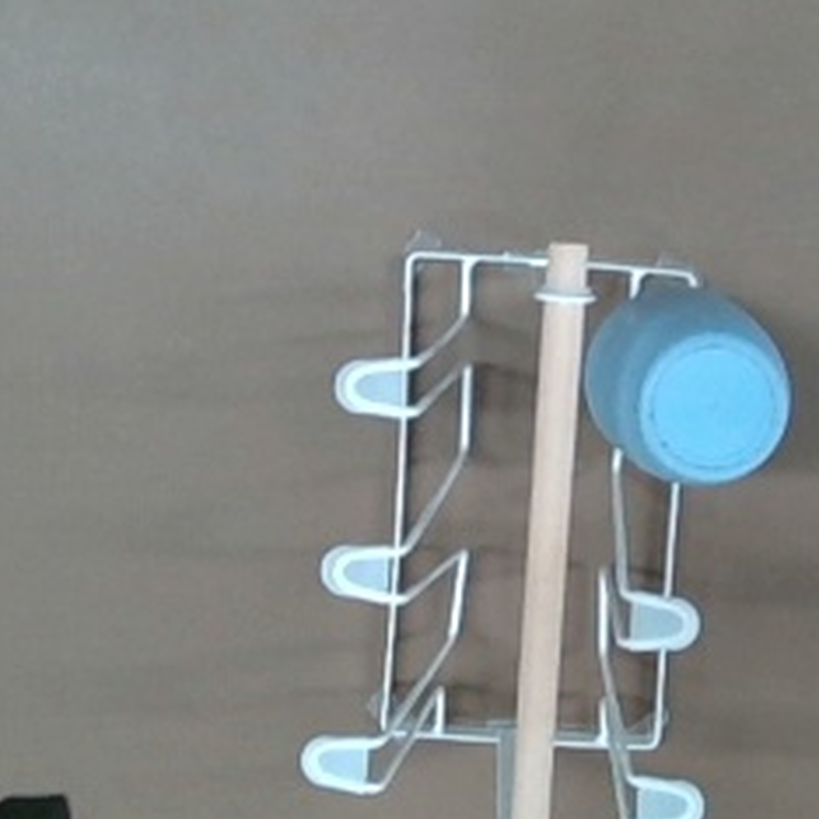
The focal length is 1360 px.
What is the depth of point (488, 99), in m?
0.614
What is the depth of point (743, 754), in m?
0.657
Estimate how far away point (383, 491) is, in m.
0.637
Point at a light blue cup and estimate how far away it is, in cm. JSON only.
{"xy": [691, 393], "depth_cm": 46.7}
